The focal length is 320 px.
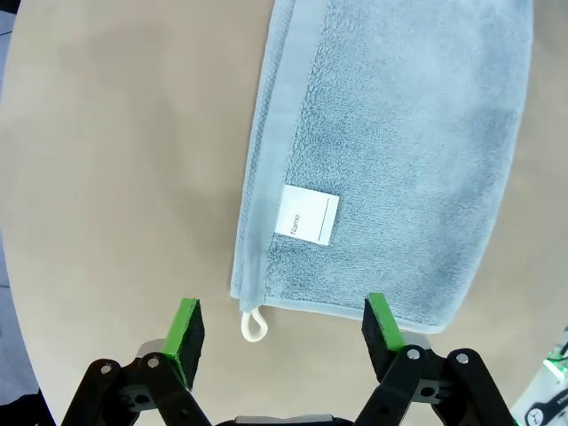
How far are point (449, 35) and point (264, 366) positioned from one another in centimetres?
27.6

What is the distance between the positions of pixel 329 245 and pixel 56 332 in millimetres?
247

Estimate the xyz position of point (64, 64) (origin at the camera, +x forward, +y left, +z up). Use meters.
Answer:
(0.158, 0.142, 0.101)

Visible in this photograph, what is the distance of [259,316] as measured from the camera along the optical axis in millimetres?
225

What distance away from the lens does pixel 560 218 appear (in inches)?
8.46

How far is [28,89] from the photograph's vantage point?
0.160 meters

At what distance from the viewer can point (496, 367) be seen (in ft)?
0.885

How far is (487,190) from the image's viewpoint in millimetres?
201

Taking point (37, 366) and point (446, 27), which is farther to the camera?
point (37, 366)

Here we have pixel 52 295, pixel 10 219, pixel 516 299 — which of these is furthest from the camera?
pixel 516 299

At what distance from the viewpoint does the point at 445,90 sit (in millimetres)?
177

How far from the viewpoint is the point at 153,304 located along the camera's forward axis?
21.7 cm

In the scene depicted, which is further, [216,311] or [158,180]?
[216,311]

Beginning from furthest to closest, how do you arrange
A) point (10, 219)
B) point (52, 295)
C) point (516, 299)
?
point (516, 299), point (52, 295), point (10, 219)

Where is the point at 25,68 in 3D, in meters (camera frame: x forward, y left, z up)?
(0.155, 0.180, 0.105)

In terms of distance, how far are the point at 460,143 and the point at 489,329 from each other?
0.182 m

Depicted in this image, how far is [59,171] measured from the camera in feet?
0.595

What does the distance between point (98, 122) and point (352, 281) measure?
0.199 m

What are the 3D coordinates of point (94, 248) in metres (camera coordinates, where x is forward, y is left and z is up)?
(0.201, 0.133, -0.021)

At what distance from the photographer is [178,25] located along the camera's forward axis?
0.158 m

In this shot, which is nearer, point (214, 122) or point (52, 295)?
point (214, 122)

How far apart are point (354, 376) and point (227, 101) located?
0.774 feet

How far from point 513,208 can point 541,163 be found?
0.046 metres
